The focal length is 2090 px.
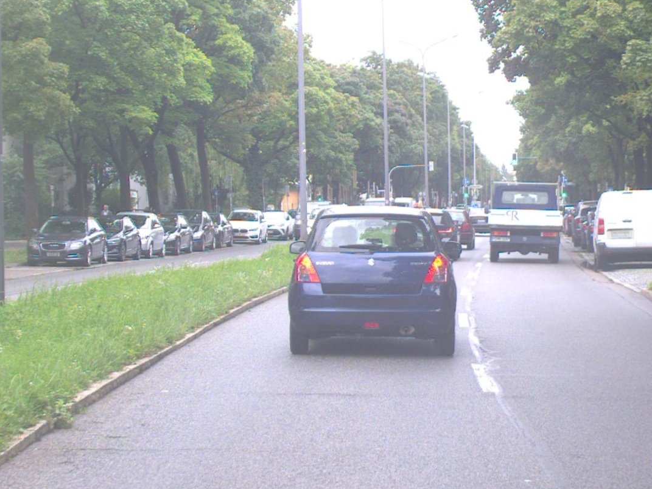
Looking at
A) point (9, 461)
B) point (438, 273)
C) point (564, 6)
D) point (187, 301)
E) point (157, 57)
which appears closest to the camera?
point (9, 461)

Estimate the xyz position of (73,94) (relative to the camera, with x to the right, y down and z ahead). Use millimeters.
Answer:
(-6957, -4122, 57678)

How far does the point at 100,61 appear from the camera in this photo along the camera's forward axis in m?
63.2

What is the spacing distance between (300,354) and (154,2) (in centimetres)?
4388

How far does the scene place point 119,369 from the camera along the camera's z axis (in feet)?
55.2

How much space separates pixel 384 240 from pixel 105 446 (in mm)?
7692

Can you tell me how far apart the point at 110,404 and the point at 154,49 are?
5302 centimetres

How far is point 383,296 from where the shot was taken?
1977cm

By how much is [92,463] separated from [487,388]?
5.38 m

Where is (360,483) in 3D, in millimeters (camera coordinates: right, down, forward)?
(183, 1245, 10979)

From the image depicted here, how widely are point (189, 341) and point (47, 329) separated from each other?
3.18 meters

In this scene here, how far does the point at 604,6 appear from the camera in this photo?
57146 millimetres

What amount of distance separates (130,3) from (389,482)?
2073 inches

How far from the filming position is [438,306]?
65.0 feet

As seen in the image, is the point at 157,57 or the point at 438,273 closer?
the point at 438,273

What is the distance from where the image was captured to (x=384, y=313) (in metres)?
19.7

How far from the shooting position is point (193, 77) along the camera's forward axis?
78158 mm

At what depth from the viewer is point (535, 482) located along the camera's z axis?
36.7ft

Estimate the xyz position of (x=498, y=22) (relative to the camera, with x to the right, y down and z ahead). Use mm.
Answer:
(5619, -7193, 67785)

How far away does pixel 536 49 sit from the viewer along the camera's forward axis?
67020mm

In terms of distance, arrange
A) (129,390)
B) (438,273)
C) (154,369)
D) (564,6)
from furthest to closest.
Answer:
(564,6), (438,273), (154,369), (129,390)

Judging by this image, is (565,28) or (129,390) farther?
(565,28)
